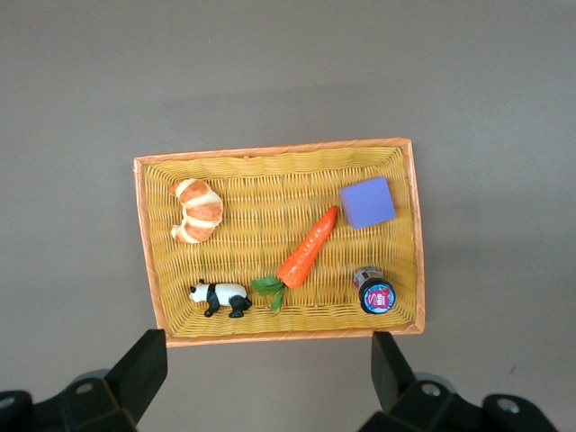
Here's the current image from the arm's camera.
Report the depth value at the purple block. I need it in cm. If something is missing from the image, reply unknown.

around 48.7 centimetres

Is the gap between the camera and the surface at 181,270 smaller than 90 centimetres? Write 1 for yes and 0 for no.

1

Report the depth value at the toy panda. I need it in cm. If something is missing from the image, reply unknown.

around 53.6 centimetres

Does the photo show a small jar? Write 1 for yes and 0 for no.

1

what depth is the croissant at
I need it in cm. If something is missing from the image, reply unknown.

around 50.6 centimetres

